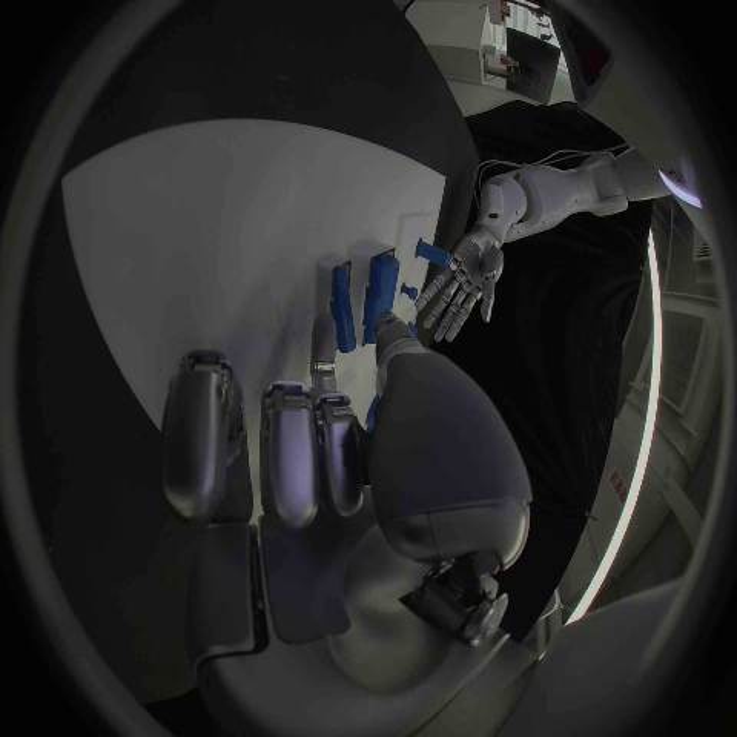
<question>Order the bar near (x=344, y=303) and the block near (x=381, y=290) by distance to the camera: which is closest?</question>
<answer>The bar.</answer>
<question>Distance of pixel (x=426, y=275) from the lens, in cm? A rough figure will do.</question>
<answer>40 centimeters.</answer>
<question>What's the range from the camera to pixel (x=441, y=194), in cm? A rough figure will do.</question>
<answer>29 centimeters.</answer>
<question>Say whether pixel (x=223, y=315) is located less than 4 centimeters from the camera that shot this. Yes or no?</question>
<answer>No.</answer>
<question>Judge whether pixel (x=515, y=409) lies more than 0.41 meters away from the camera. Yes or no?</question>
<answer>Yes.</answer>
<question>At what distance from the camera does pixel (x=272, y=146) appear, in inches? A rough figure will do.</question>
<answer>3 inches.</answer>
